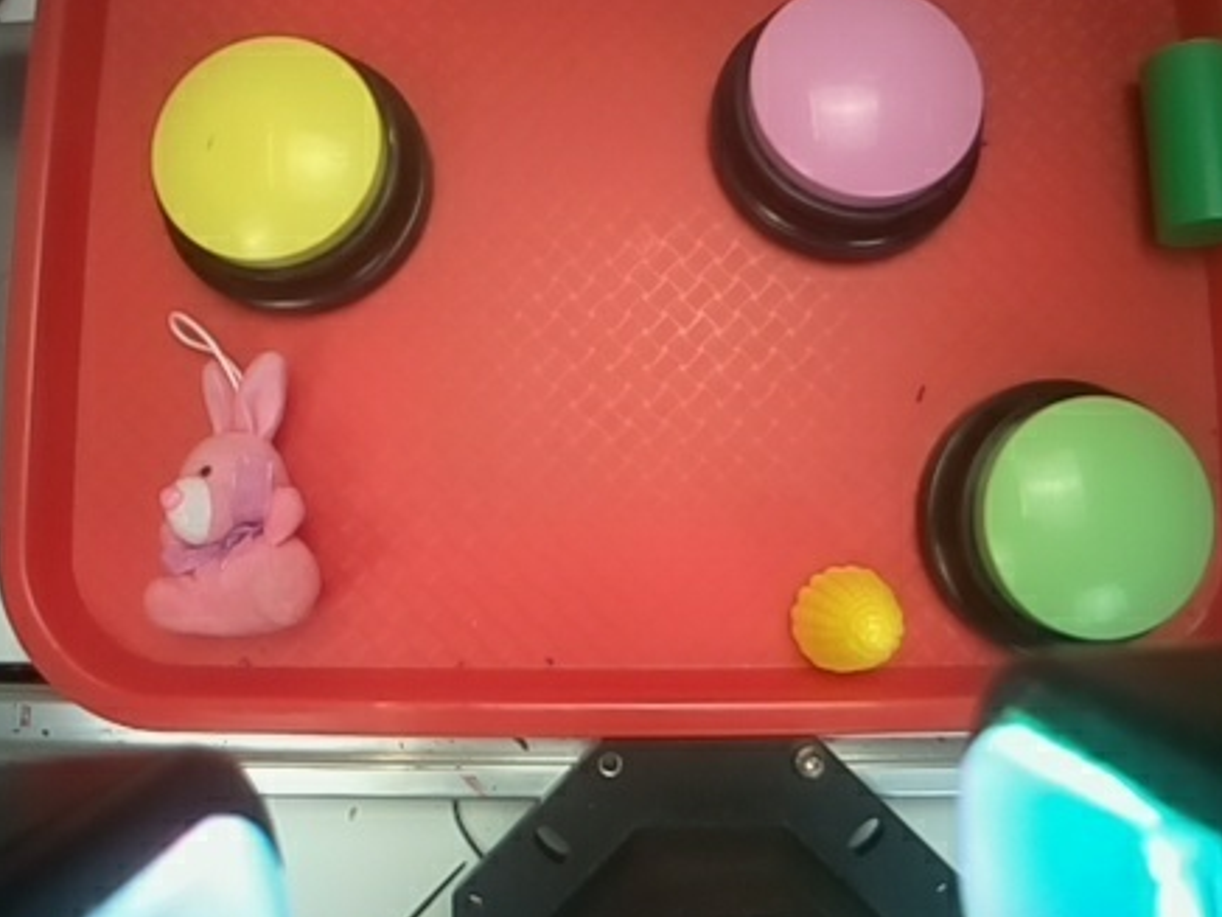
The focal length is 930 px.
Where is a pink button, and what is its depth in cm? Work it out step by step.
Position in the image: (861, 79)
Edges: (752, 93), (982, 93)
Size in the image = 982 − 752 = 230 px
Real size ≈ 7.0 cm
Distance = focal length × real size / size in the image = 930 × 7.0 / 230 = 28.3 cm
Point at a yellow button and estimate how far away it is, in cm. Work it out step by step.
Position in the image: (270, 136)
Edges: (152, 152), (385, 152)
Size in the image = 385 − 152 = 233 px
Real size ≈ 7.0 cm
Distance = focal length × real size / size in the image = 930 × 7.0 / 233 = 27.9 cm
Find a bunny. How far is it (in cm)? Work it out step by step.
Position in the image: (239, 565)
Edges: (161, 494), (298, 494)
Size in the image = 298 − 161 = 137 px
Real size ≈ 3.9 cm
Distance = focal length × real size / size in the image = 930 × 3.9 / 137 = 26.5 cm
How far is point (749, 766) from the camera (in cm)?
27.6
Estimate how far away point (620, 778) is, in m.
0.28
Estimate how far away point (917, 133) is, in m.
0.28
